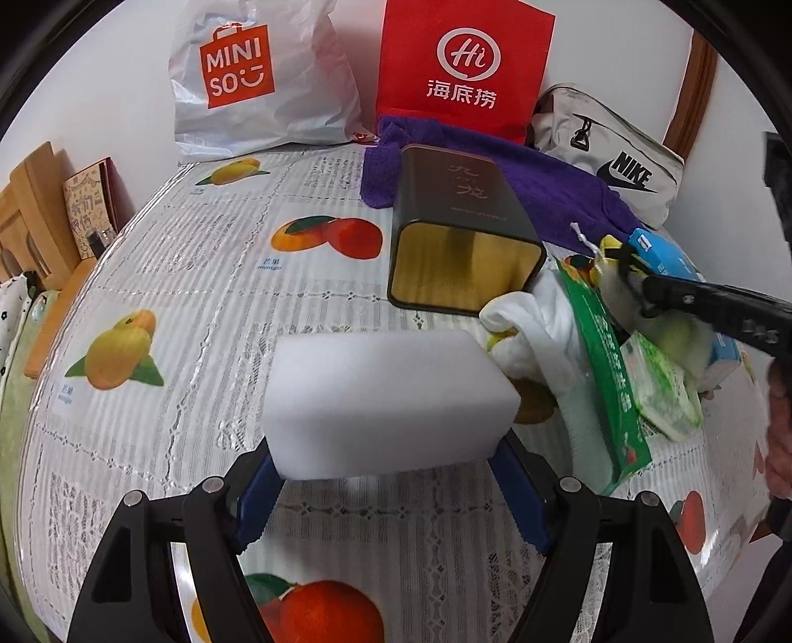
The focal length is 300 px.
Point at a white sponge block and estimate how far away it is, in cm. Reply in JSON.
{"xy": [386, 391], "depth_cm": 8.8}
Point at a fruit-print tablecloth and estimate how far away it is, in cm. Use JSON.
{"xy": [198, 277], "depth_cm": 17.6}
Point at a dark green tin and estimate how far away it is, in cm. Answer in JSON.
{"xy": [456, 223], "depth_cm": 13.2}
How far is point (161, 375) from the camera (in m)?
0.132
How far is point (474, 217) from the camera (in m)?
0.137
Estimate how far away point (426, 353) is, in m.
0.104
